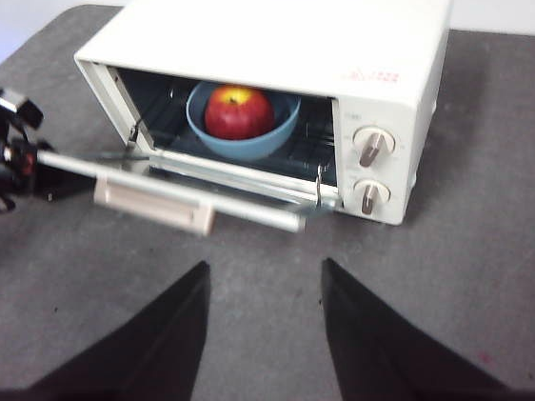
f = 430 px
**I'm aiming for the apple @ (240, 112): left or right from here?**
Left.

**How far is the bowl @ (257, 148) from where the fingertips are?**
344 mm.

